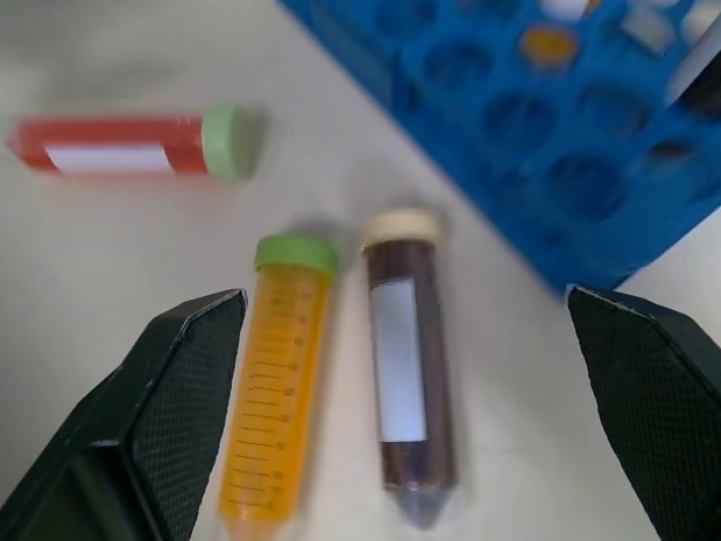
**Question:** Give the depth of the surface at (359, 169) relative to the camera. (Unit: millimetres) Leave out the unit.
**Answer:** 220

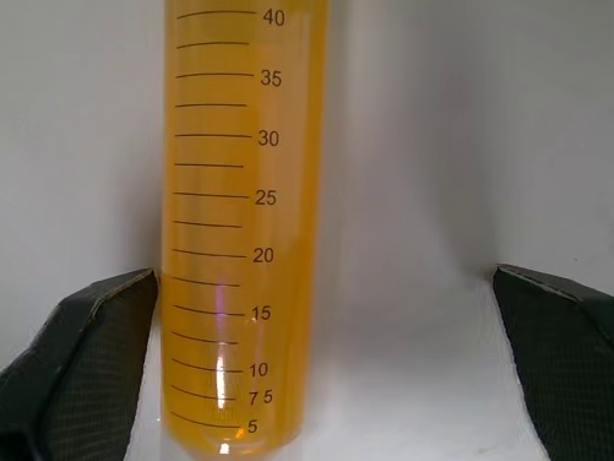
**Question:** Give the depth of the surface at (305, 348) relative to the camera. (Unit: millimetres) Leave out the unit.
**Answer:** 95

